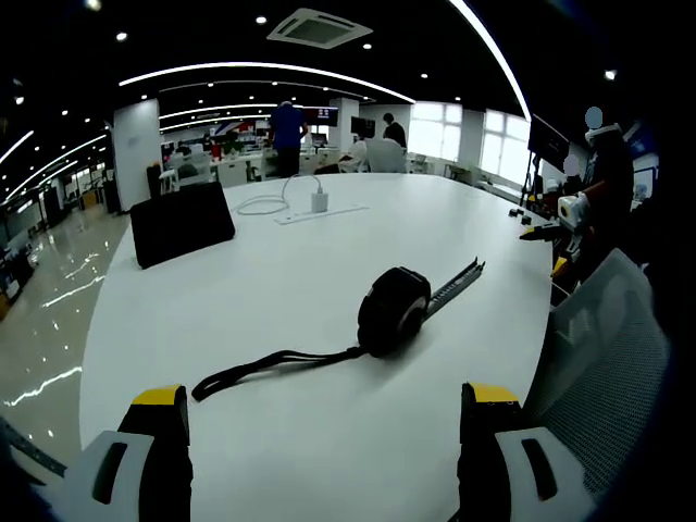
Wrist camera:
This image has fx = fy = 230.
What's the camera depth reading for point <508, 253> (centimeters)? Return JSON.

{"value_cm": 50.6}

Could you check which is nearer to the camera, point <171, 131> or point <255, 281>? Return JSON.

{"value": "point <255, 281>"}

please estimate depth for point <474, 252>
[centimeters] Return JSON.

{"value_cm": 48.6}

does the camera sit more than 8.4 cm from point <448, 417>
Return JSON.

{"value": true}

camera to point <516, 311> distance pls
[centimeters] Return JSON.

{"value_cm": 30.7}

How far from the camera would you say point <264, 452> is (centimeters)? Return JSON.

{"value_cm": 14.6}

